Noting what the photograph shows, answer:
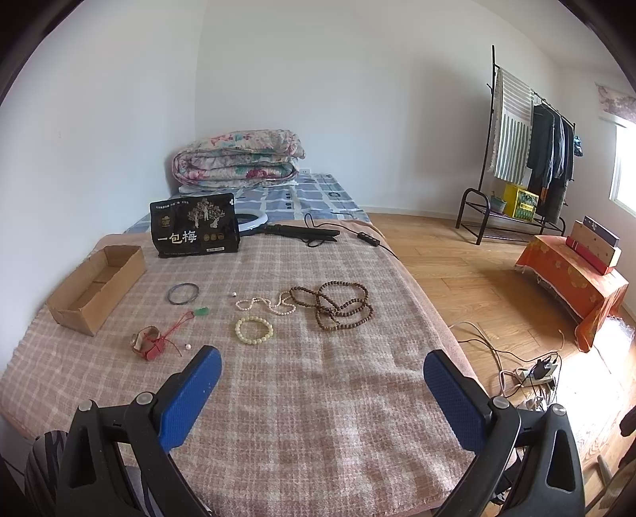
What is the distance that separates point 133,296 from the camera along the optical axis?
1.371 ft

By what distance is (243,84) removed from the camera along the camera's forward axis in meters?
1.259

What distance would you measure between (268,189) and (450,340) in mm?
1142

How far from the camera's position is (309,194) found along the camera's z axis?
117.3cm

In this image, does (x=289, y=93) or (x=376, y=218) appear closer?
(x=289, y=93)

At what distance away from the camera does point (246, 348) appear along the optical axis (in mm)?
347

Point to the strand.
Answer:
[338,304]

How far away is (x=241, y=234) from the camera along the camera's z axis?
2.192 feet

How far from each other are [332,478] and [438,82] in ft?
7.607

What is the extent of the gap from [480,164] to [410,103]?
90.0 cm

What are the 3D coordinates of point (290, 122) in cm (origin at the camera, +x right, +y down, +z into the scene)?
(-20.8, -109.0, 147.7)

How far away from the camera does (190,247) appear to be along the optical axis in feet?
1.844

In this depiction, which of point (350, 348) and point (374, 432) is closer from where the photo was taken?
point (374, 432)

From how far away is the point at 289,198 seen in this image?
3.599 ft

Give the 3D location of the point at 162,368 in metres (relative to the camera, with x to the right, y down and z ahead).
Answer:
(-0.235, 0.137, 0.291)

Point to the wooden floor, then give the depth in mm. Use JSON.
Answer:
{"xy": [477, 286], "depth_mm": 1107}

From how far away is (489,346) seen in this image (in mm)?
764

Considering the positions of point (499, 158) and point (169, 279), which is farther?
point (499, 158)

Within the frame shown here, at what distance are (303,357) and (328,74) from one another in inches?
71.70

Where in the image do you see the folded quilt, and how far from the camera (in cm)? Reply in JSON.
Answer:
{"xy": [239, 163], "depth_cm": 118.3}
